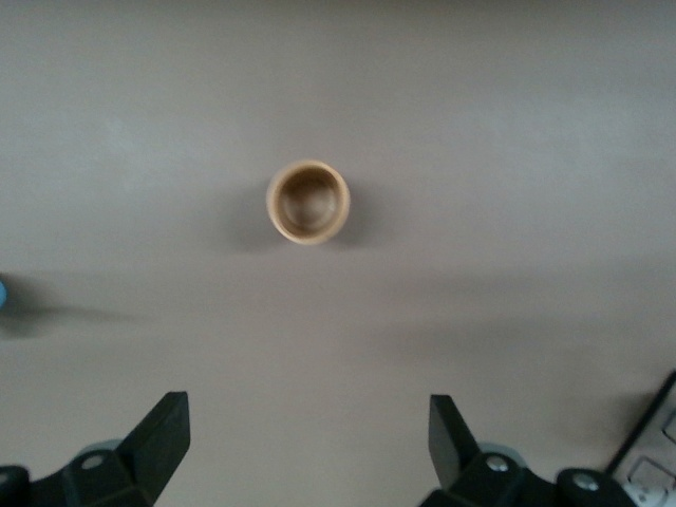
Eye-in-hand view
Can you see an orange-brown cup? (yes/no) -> Yes
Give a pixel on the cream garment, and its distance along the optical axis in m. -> Not in view
